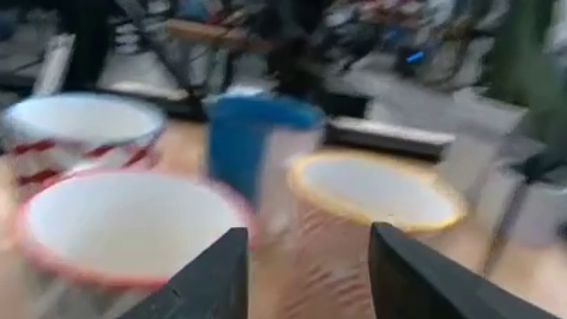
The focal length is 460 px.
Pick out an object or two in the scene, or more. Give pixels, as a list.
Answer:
- mugs (124,227)

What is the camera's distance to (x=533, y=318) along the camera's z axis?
62 millimetres

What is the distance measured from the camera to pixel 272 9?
587mm

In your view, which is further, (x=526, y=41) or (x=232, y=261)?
(x=526, y=41)

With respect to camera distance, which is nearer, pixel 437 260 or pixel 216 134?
pixel 437 260

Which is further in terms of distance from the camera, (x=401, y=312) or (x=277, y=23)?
(x=277, y=23)

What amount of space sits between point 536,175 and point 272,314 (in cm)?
40.7

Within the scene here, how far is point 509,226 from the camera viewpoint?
0.582 metres

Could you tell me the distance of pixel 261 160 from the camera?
0.389m

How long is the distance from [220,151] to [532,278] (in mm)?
376

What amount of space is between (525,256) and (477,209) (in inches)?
3.37

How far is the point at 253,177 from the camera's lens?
394mm

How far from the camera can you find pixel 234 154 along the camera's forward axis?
0.393 m

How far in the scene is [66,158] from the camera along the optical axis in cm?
27.9

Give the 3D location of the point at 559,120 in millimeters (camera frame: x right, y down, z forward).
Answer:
(312, -43, 534)

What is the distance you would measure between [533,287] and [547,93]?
219 millimetres

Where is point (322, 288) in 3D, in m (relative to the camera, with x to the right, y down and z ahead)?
(0.021, 0.070, 0.247)

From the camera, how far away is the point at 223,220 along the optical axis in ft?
0.726
